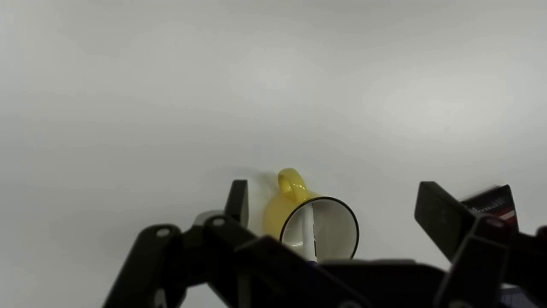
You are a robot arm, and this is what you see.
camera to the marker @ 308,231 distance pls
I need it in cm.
36.6 centimeters.
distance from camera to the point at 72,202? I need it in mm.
343 millimeters.
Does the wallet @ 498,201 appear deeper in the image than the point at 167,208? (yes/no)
Yes.
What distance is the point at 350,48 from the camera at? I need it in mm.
422 millimeters.
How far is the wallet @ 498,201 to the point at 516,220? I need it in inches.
2.7 inches.
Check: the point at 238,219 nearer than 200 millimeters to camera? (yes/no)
Yes.
